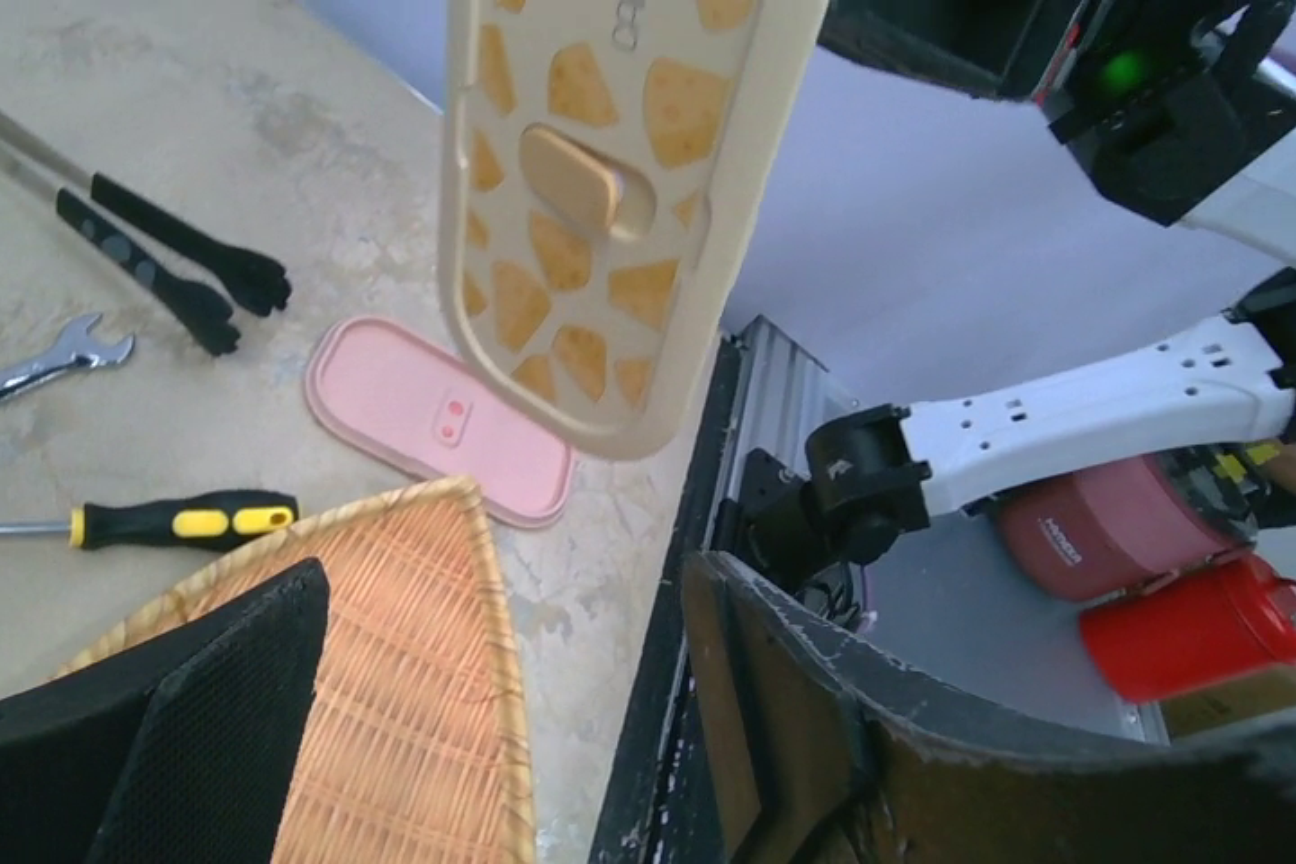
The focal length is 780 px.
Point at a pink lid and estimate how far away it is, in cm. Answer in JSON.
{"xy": [402, 404], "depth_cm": 49.1}
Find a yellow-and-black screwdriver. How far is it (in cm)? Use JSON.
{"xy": [215, 521], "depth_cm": 36.7}
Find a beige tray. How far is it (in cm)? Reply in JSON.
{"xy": [411, 778], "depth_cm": 36.8}
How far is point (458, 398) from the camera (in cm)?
52.0
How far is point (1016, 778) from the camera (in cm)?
5.2
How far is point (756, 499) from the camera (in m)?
0.634
